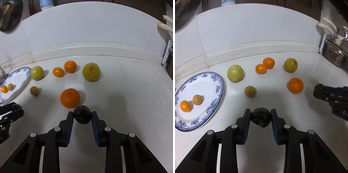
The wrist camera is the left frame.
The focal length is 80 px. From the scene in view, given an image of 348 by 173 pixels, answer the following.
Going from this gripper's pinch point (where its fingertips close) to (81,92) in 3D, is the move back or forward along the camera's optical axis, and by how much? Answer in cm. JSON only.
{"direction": "forward", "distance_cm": 7.3}

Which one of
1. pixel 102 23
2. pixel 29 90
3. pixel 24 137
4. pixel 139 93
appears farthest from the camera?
pixel 102 23

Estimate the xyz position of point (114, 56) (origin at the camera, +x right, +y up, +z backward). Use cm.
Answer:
(12.3, 13.5, -33.2)

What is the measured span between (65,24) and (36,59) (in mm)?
226

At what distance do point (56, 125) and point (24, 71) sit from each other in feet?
1.000

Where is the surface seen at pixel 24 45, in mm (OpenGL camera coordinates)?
(-317, 218, -296)

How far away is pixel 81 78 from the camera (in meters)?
0.236

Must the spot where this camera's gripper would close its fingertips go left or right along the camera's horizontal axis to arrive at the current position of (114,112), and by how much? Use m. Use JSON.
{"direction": "right", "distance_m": 0.064}

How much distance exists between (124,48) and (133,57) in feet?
0.209

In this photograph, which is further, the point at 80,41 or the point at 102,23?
the point at 80,41

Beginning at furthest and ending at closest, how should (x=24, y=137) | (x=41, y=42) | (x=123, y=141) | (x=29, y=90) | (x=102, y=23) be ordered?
(x=41, y=42), (x=102, y=23), (x=29, y=90), (x=24, y=137), (x=123, y=141)

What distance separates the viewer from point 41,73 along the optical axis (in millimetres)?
236

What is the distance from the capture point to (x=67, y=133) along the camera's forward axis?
70 mm

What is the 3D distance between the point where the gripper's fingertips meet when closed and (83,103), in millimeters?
51

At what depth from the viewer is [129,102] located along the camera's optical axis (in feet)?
0.564

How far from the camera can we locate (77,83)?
0.223 meters

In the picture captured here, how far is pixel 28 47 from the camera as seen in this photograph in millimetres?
307

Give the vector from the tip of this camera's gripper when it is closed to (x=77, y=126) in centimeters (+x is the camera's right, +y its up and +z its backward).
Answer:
(-1.0, -3.1, -1.3)

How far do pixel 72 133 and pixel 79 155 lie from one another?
44mm

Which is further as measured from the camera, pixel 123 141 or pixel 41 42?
pixel 41 42

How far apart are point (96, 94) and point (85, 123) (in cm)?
9.1

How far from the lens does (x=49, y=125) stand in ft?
0.459

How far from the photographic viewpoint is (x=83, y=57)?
13.00 inches

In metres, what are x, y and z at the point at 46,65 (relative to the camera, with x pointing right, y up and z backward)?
(-0.169, 0.092, -0.311)

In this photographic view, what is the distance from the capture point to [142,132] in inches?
4.64

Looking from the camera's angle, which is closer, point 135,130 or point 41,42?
point 135,130

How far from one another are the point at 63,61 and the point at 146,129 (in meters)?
0.358
